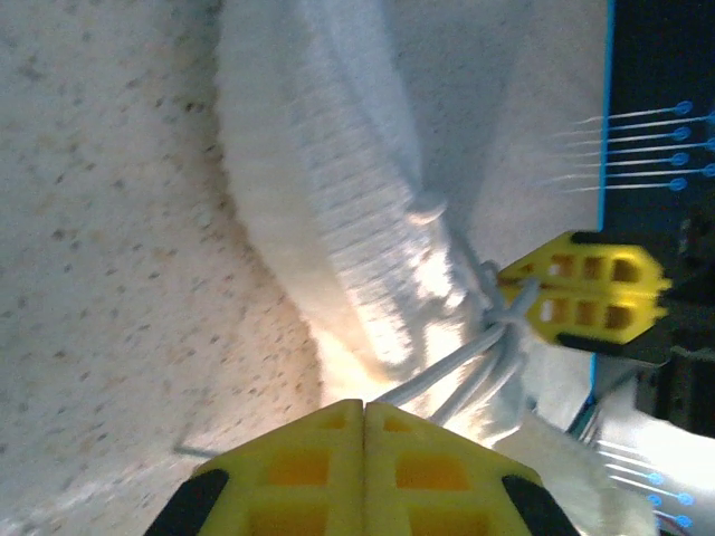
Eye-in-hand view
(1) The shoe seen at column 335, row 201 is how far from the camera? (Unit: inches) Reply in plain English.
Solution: From the viewpoint of this photo, the shoe seen at column 335, row 201 is 4.9 in away.
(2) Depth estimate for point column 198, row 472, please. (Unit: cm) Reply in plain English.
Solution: The distance from the camera to point column 198, row 472 is 6.3 cm.
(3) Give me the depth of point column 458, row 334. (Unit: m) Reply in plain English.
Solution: Along the camera's viewing axis, point column 458, row 334 is 0.144 m out.
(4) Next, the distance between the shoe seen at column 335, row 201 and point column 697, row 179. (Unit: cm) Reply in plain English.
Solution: The estimated distance from point column 697, row 179 to the shoe seen at column 335, row 201 is 71.7 cm.
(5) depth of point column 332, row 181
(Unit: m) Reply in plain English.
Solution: Point column 332, row 181 has a depth from the camera of 0.122 m.
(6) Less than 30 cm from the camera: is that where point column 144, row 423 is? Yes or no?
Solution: yes
